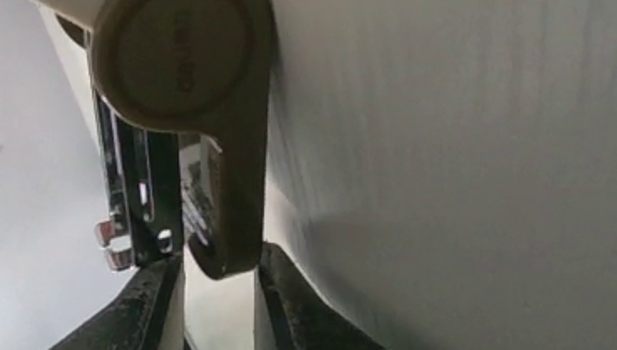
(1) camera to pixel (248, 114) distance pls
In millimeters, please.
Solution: 104 millimeters
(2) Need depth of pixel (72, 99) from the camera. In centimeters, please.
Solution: 83.6 centimeters
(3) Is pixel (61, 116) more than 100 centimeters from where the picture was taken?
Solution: no
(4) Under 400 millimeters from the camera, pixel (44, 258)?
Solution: no
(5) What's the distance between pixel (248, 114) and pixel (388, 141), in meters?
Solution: 0.028 meters
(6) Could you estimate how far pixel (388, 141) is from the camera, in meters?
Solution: 0.083 meters
